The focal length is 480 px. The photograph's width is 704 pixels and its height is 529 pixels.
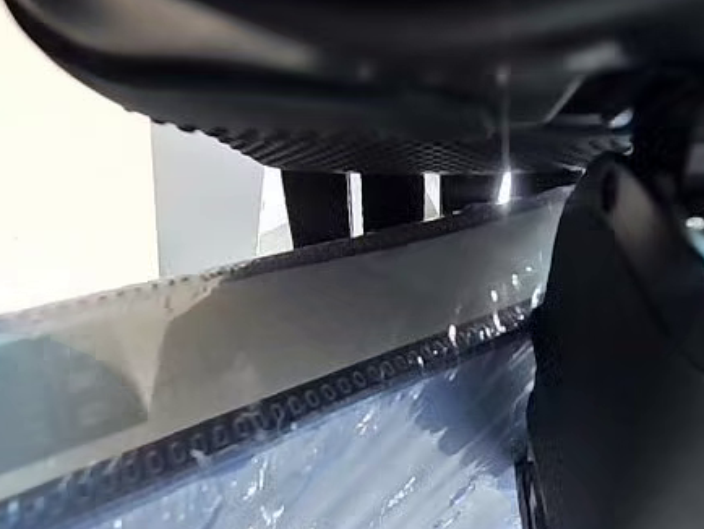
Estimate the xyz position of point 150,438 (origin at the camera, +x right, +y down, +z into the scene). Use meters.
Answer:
(-0.025, 0.022, 0.065)

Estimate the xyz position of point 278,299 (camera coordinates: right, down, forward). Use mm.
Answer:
(-12, 6, 81)

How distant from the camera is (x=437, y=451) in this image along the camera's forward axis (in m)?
0.08

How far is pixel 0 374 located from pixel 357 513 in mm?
54

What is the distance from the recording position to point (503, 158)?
68 mm

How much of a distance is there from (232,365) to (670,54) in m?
0.07

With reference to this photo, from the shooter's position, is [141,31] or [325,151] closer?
[141,31]

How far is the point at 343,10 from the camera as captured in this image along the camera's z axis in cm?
4.7

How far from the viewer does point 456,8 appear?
45 mm

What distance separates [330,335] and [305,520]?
0.094ft

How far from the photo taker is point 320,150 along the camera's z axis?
2.92 inches

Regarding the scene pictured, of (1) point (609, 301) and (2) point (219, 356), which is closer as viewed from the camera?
(1) point (609, 301)

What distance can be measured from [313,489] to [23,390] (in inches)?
1.59

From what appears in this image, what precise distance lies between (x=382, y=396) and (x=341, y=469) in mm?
14

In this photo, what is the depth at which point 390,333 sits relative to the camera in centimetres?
7.6

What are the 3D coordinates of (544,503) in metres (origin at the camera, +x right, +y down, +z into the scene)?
(0.030, 0.037, 0.070)

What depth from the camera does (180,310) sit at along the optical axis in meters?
0.08

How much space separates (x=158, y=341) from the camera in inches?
2.95

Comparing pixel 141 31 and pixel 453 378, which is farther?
pixel 453 378

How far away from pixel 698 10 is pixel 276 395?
0.07m

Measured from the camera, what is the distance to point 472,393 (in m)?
0.08
